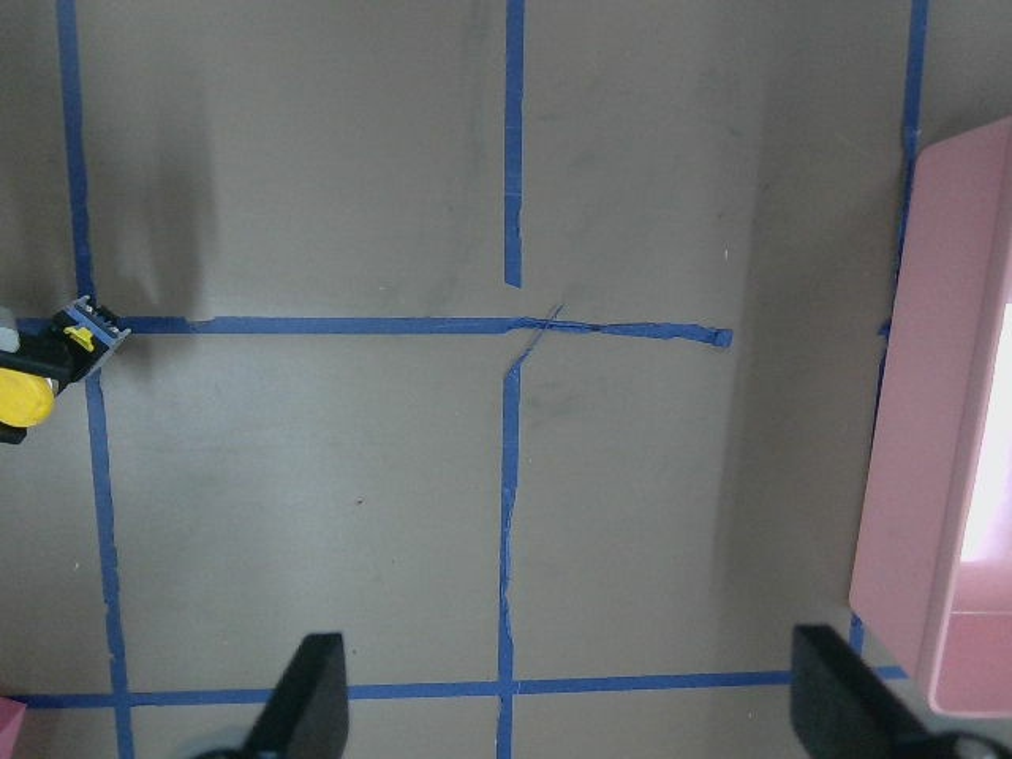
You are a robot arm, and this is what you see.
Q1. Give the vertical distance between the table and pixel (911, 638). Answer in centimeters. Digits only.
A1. 7.5

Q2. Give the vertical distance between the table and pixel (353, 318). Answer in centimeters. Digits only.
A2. 0.0

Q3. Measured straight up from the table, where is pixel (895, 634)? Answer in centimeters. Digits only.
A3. 5.9

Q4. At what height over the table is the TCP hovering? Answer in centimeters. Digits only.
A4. 28.7

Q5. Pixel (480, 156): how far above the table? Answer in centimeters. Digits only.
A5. 0.0

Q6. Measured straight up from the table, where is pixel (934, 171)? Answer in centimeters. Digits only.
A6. 2.3

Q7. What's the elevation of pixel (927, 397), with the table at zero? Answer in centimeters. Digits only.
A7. 5.0

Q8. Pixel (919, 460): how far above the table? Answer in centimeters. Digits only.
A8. 5.4

